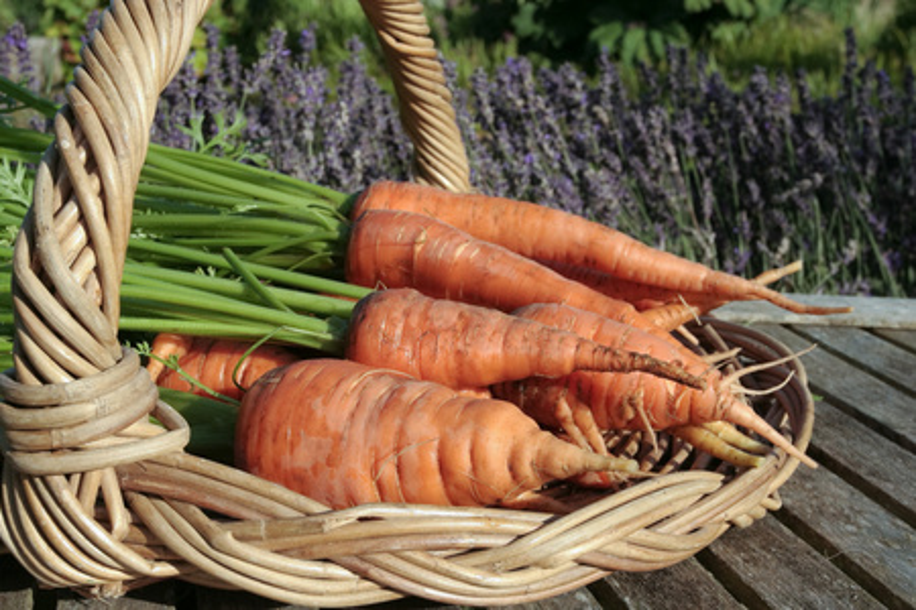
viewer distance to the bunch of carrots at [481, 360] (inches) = 20
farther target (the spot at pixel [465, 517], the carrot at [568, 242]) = carrot at [568, 242]
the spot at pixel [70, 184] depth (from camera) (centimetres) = 41
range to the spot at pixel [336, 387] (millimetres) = 479
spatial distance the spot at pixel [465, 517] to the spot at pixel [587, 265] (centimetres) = 18
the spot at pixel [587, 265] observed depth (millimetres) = 580
